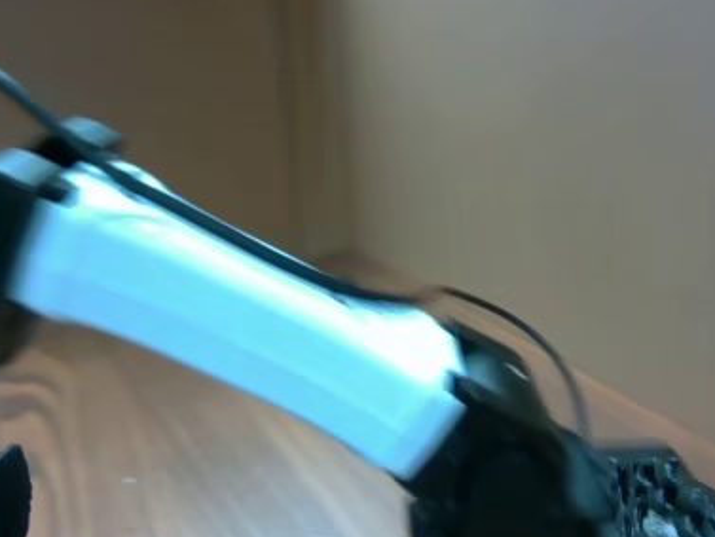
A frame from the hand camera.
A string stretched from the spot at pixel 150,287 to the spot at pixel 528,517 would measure 0.189 meters.
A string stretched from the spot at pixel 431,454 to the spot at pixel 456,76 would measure 0.666 meters.
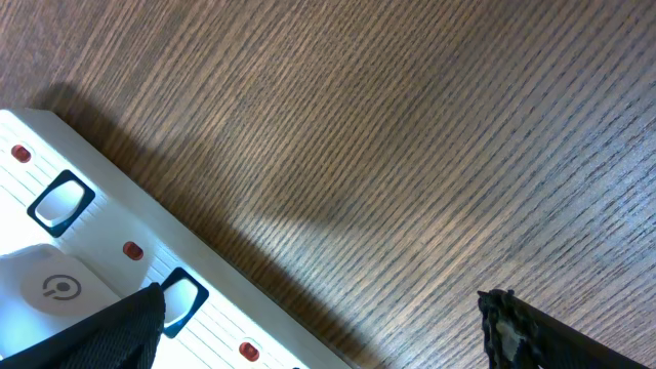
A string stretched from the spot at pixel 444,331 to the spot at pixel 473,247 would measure 0.035 meters.
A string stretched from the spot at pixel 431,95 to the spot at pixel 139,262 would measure 0.117 meters.
